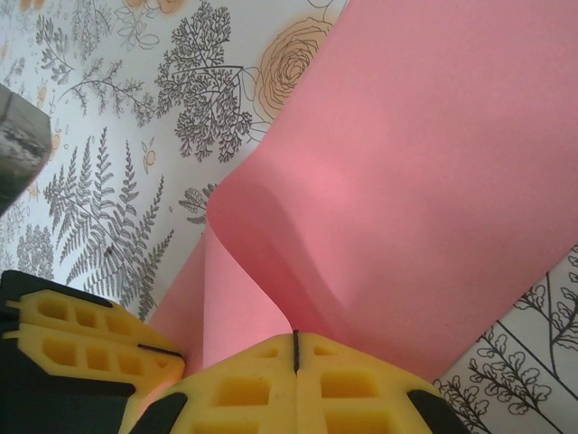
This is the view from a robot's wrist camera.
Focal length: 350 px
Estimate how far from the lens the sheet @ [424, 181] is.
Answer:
96 millimetres.
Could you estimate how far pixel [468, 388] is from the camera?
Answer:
86 millimetres.
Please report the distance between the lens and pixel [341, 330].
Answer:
105 millimetres.
